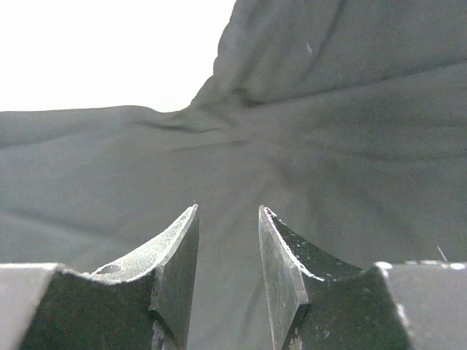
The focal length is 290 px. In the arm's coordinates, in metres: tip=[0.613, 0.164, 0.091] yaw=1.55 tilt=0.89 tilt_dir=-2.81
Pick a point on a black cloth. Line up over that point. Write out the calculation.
Black cloth: at (326, 119)
Where the gripper would land: (268, 197)
Offset right in the image ~ 0.043 m
Offset up in the image ~ 0.056 m
Image right, in the arm's axes = (cos(yaw), sin(yaw)) = (cos(1.55), sin(1.55)) = (0.021, 1.000)
Image up, in the arm's axes = (-sin(yaw), cos(yaw)) = (-1.000, 0.021)
Move = offset right * image right + offset up * image up = 0.043 * (0.021, 1.000) + 0.056 * (-1.000, 0.021) = (-0.055, 0.044) m
Goal = tip + move = (0.613, 0.164) + (-0.055, 0.044) = (0.558, 0.208) m
Length of the move = sqrt((-0.055)**2 + 0.044**2) = 0.070 m
Lined up already (within 0.02 m)? 0.070 >= 0.02, so no
